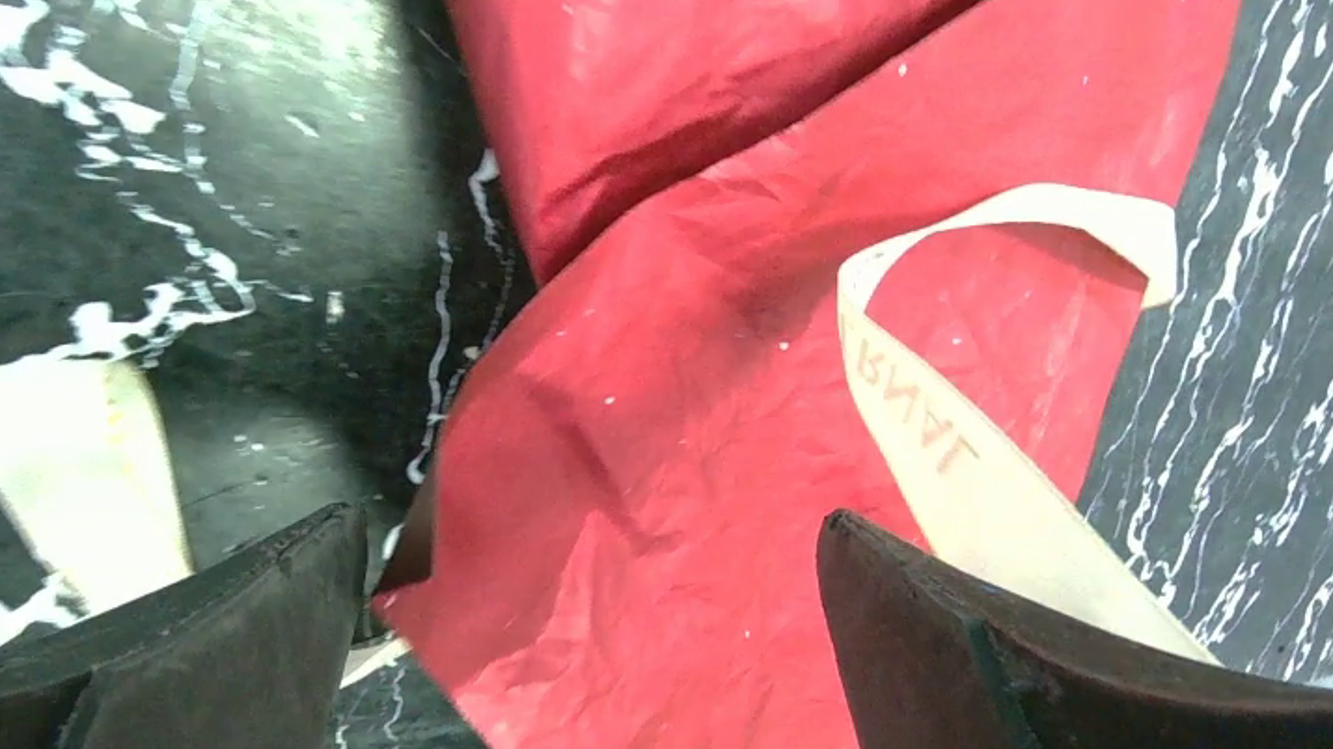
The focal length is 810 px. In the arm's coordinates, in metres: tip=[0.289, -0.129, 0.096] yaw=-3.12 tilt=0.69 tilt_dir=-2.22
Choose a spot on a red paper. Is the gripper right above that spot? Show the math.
Red paper: at (657, 448)
Going straight down, the gripper lands at: (545, 482)
Offset right in the image: about 0.029 m
Offset up in the image: about 0.002 m
Image right, in the arm's axes = (cos(yaw), sin(yaw)) = (cos(-3.12), sin(-3.12)) = (-1.000, -0.022)
Image up, in the arm's axes = (-sin(yaw), cos(yaw)) = (0.022, -1.000)
Move = offset right * image right + offset up * image up = 0.029 * (-1.000, -0.022) + 0.002 * (0.022, -1.000) = (-0.029, -0.003) m
New position = tip + move = (0.289, -0.129) + (-0.029, -0.003) = (0.260, -0.132) m
Length of the move = sqrt((-0.029)^2 + (-0.003)^2) = 0.029 m
Lined up (within 0.02 m)? 0.029 >= 0.02, so no
